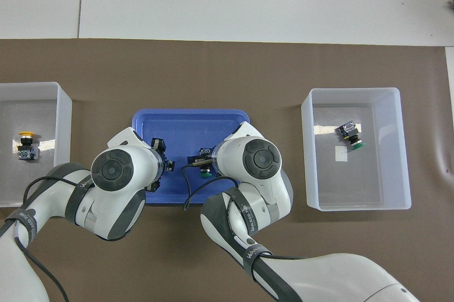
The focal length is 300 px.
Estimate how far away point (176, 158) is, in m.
0.879
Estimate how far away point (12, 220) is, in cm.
46.5
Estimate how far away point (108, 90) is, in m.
0.899
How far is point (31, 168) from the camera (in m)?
0.859
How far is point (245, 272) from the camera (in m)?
0.846
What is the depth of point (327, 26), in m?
0.941
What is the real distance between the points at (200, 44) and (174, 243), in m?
0.607
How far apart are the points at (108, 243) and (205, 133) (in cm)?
41.8
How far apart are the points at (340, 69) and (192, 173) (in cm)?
55.5
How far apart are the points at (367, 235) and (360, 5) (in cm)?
71.8
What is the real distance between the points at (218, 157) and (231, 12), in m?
0.564
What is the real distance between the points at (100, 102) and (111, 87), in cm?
5.5
